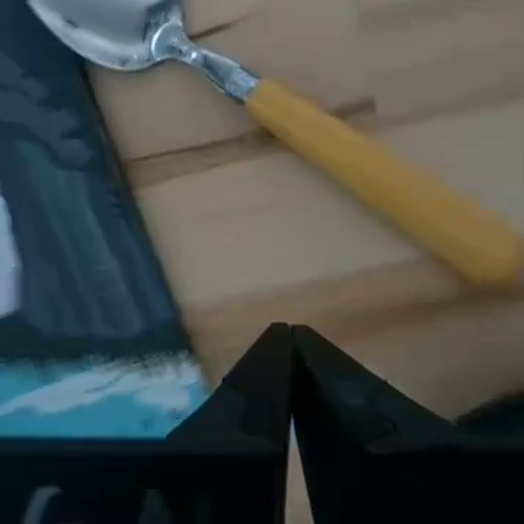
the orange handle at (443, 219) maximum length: 3.8 in
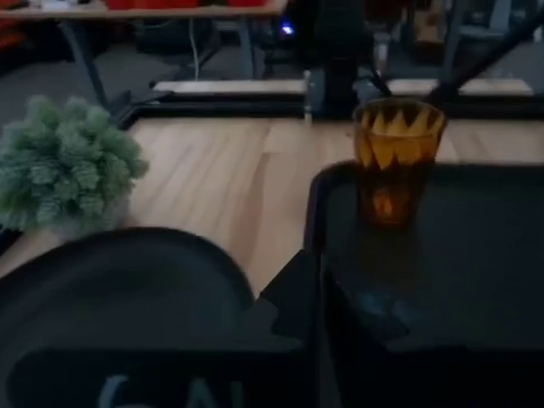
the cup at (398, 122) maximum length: 5.3 in
